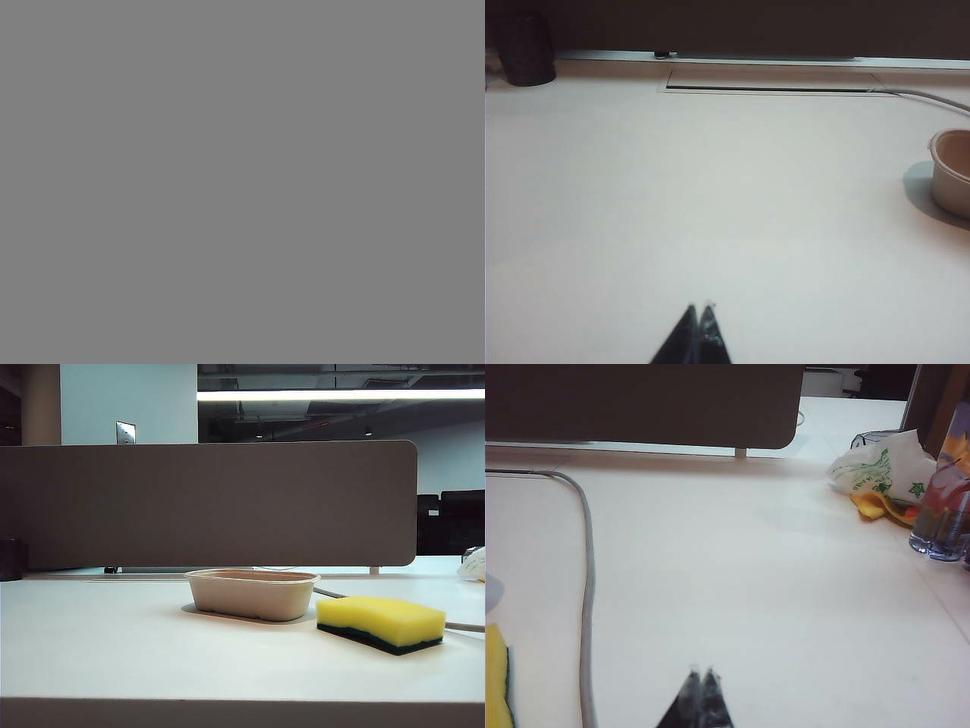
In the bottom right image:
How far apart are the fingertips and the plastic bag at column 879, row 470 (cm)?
It measures 44 cm.
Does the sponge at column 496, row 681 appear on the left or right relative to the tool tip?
Left.
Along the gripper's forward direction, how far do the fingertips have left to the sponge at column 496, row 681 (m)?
About 0.07 m.
